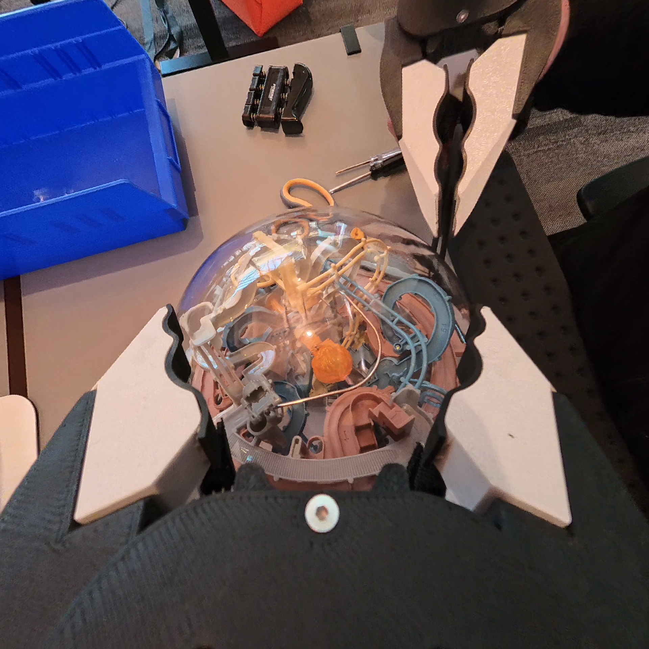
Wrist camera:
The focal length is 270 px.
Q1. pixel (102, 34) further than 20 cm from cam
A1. yep

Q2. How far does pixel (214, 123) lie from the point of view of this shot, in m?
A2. 0.353 m

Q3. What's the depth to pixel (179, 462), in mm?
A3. 62 mm

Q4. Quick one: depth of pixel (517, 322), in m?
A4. 0.277 m

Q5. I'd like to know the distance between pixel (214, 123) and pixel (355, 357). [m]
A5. 0.386 m

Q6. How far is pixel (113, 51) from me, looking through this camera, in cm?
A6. 30.0 cm

